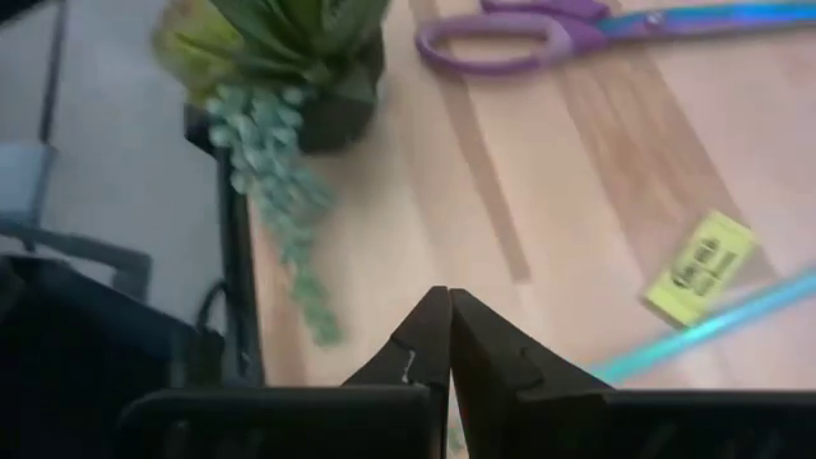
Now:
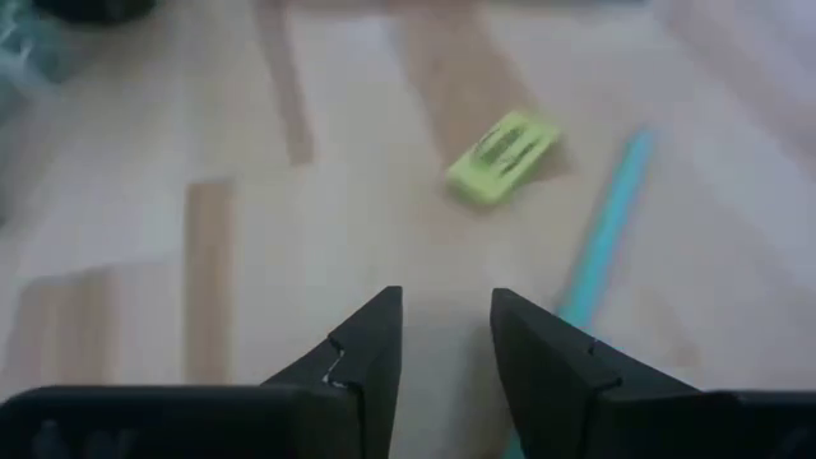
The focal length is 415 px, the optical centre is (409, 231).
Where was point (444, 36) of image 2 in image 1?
[631, 111]
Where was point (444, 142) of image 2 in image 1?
[641, 247]
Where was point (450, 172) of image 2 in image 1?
[651, 288]
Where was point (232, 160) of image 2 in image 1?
[469, 276]
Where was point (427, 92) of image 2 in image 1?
[621, 189]
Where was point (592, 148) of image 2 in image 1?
[798, 244]
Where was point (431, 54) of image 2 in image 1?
[620, 139]
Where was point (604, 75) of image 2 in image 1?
out of view
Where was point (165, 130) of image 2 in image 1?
[414, 251]
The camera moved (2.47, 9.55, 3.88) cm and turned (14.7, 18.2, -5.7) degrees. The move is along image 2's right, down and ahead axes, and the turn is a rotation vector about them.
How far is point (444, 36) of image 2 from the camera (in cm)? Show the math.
Same point in image 1: (631, 111)
Lens distortion: small
Without the rotation = (631, 111) rotated by (-14.7, -18.2, 5.7) degrees = (481, 241)
Parallax in y = 241 - 36 = 205 px
Pixels from centre = 241 - 231 = 10 px
Depth = (focal length × move down - pixels from centre × move ahead) / parallax = (415 × 9.55 - 10 × 3.88) / 205 = (3963.25 - 38.8) / 205 = 3924.45 / 205 = 19.1 cm
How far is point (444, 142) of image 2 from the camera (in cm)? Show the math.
Same point in image 1: (641, 247)
Lens distortion: small
Without the rotation = (641, 247) rotated by (-14.7, -18.2, 5.7) degrees = (488, 365)
Parallax in y = 365 - 142 = 223 px
Pixels from centre = 365 - 231 = 134 px
Depth = (focal length × move down - pixels from centre × move ahead) / parallax = (415 × 9.55 - 134 × 3.88) / 223 = (3963.25 - 519.92) / 223 = 3443.33 / 223 = 15.4 cm
